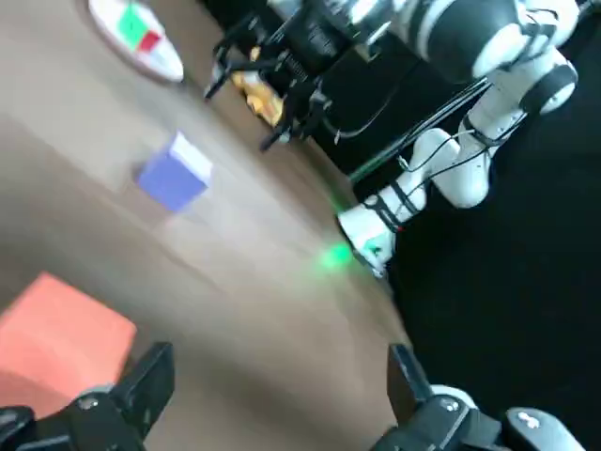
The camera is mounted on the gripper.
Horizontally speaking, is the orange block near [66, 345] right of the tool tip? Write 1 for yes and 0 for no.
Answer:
0
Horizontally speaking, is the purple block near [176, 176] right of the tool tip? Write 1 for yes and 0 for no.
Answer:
0
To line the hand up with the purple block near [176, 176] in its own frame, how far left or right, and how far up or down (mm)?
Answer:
Left: 143 millimetres, then up: 79 millimetres.
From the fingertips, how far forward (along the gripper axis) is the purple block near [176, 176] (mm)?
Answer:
276 millimetres.
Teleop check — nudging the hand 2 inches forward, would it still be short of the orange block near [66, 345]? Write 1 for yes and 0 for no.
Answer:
0
